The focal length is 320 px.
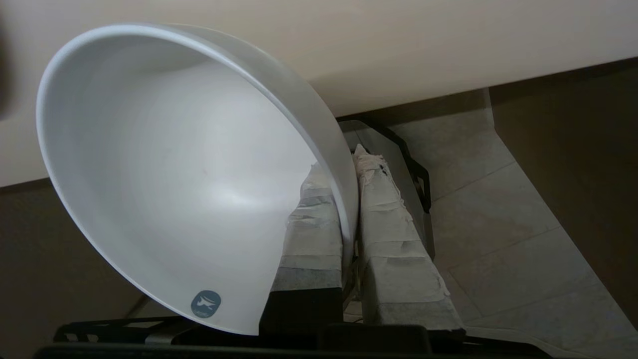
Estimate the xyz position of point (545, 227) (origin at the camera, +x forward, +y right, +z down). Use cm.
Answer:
(122.0, 86.5, 18.0)

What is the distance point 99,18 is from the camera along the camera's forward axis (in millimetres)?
231

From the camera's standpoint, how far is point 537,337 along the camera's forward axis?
150.2 centimetres

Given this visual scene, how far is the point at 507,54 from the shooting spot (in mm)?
191

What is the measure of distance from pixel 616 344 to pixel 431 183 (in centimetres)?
119.3

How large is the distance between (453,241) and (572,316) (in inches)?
26.32

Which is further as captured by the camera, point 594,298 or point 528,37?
point 594,298

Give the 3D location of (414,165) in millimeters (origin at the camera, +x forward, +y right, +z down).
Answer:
(984, 289, -45)

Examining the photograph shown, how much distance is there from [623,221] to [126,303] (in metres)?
1.373

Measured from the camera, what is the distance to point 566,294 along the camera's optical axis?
53.36 inches

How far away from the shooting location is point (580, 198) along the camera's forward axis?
48.0 cm

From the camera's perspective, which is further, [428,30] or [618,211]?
[618,211]

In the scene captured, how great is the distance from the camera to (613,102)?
13.18 inches

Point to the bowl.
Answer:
(165,164)

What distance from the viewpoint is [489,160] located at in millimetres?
1136

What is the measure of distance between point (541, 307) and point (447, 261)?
48.3 cm

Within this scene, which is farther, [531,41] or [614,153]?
[614,153]

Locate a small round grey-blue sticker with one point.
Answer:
[205,303]

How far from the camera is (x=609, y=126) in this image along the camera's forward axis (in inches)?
13.99
